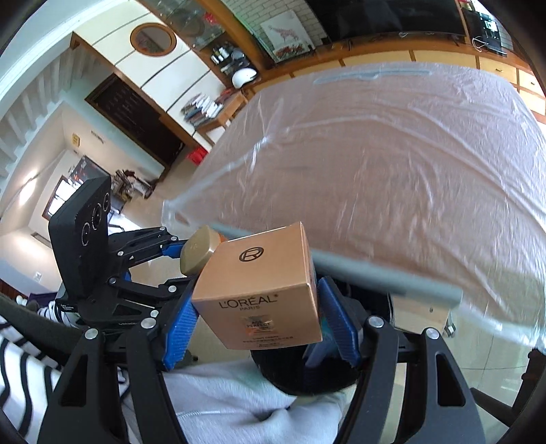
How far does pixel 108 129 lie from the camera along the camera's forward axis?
2262 mm

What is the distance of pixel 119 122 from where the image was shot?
2.38 metres

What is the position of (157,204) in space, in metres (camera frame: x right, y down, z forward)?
(-1.549, -0.383, 2.785)

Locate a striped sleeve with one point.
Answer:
[20,376]

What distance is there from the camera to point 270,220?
0.815ft

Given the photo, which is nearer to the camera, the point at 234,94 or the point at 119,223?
the point at 234,94

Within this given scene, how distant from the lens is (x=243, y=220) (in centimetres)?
27.4

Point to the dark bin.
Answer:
(307, 372)

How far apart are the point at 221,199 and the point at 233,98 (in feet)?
6.05

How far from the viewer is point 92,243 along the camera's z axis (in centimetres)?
13.3

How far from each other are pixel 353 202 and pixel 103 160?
4133 millimetres

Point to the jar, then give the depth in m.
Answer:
[198,249], 0.173 m

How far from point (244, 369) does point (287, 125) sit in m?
0.44

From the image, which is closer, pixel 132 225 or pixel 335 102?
pixel 335 102

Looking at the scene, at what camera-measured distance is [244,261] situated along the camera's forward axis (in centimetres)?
10.8

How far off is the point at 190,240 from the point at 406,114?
31.0cm

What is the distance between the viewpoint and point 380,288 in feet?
0.46

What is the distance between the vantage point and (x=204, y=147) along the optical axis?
1946 millimetres

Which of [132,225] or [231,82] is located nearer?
[231,82]

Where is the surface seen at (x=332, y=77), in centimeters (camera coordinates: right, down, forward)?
(15.0, -33.0, 34.7)
